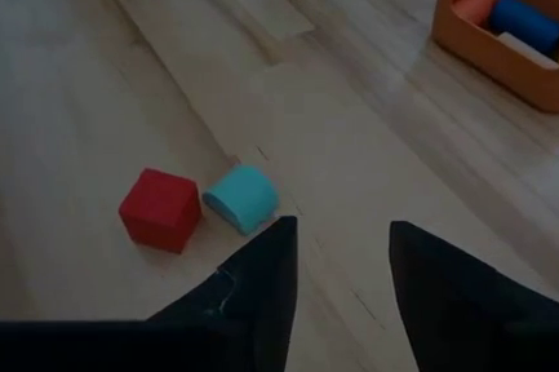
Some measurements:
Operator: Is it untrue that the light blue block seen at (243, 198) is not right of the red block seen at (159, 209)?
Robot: Yes.
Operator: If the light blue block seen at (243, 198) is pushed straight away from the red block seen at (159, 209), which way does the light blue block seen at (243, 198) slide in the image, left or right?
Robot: Right.
